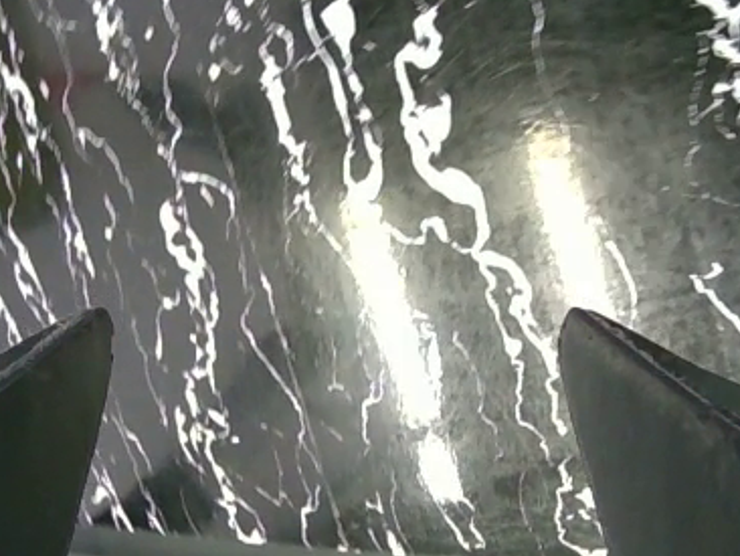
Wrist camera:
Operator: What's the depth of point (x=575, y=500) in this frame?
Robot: roughly 33.9 cm
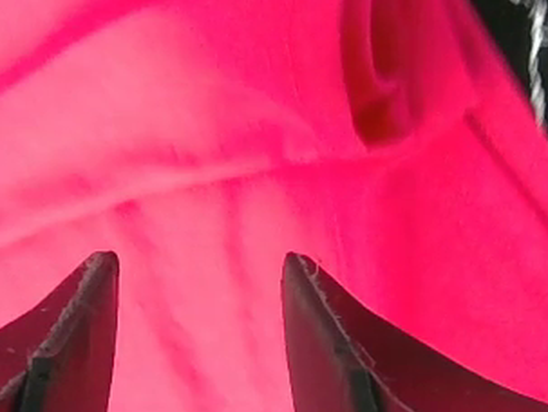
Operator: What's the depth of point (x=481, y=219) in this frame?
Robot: roughly 21.1 cm
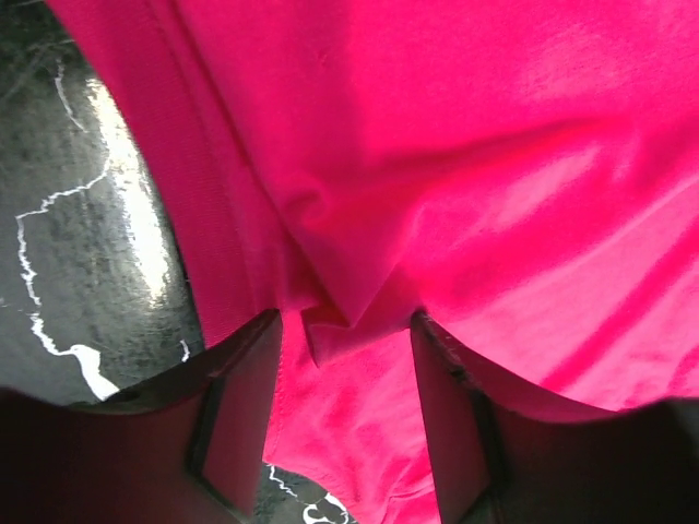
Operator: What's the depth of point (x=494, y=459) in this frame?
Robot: roughly 6.4 cm
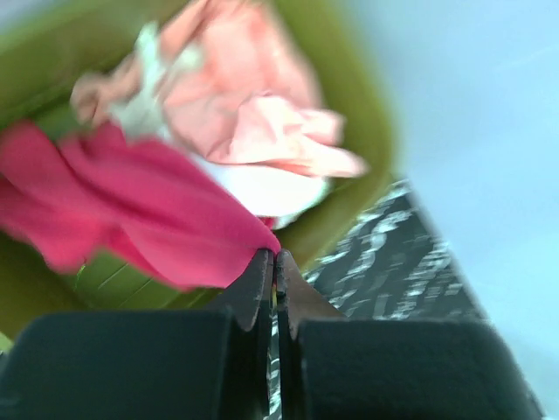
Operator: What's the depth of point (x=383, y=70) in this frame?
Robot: roughly 45.5 cm
